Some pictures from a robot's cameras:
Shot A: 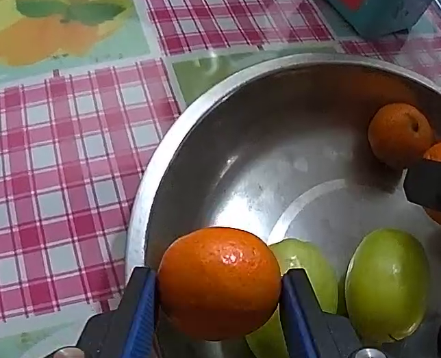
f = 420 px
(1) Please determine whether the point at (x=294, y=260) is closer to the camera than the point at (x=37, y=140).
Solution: yes
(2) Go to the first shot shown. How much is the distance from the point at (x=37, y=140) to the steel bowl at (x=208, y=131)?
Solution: About 8.7 cm apart.
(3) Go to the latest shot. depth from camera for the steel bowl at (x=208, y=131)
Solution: It's about 18.7 cm away.
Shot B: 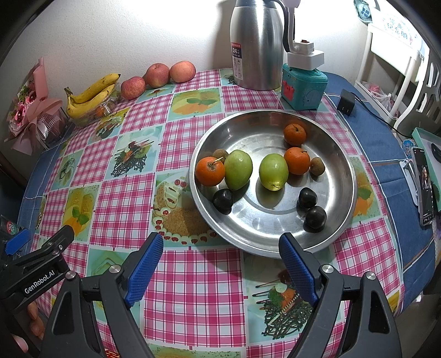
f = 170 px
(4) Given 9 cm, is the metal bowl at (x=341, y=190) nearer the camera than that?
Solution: no
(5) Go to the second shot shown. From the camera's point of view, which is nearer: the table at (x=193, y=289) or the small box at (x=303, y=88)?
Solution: The closer one is the table.
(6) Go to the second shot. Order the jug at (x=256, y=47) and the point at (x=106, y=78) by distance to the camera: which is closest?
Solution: It looks like the jug at (x=256, y=47) is nearer.
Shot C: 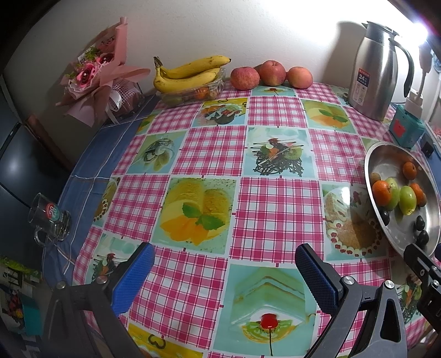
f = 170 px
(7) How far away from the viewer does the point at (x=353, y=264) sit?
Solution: It's roughly 16.3 cm from the lens.
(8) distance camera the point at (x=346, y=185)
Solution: 21.9 cm from the camera.
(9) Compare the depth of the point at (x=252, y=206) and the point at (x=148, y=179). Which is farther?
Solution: The point at (x=148, y=179) is further.
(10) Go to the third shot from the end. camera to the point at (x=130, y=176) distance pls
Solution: Looks like 19.9 cm.
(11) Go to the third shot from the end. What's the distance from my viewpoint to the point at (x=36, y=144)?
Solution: It's roughly 19.7 cm from the lens.
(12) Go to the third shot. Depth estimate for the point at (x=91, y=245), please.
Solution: About 24.6 cm.
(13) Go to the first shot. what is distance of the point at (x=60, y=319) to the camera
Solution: Its depth is about 16.2 cm.
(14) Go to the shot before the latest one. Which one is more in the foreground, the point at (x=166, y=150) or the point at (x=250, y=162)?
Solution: I'd say the point at (x=250, y=162).
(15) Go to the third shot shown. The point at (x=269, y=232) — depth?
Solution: That's 21.3 cm.
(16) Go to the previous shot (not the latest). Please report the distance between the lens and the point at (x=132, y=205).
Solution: Approximately 24.2 cm.
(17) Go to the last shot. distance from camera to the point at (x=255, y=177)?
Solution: That's 25.8 cm.
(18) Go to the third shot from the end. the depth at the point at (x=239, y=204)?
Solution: Depth: 20.1 cm.
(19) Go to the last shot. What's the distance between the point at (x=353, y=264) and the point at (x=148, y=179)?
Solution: Close to 36.7 cm.
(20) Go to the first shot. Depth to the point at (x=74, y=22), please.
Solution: I'd say 23.7 cm.
